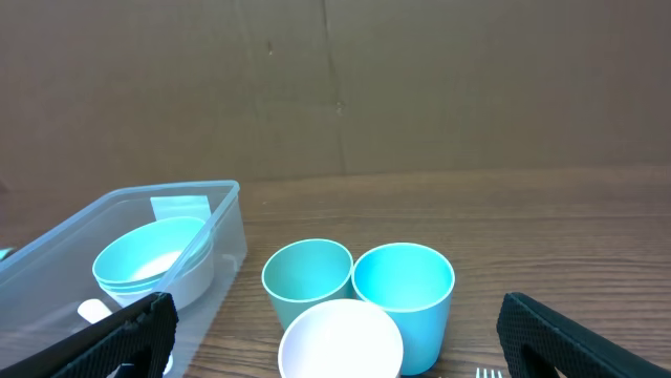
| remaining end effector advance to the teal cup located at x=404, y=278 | 163 mm |
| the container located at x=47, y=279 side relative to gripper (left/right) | left |
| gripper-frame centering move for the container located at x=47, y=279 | left 297 mm, down 161 mm |
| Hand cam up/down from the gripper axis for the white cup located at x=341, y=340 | down |
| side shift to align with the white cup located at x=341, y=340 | right 5 mm |
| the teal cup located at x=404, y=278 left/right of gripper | right |
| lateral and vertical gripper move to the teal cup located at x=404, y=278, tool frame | right 61 mm, down 122 mm |
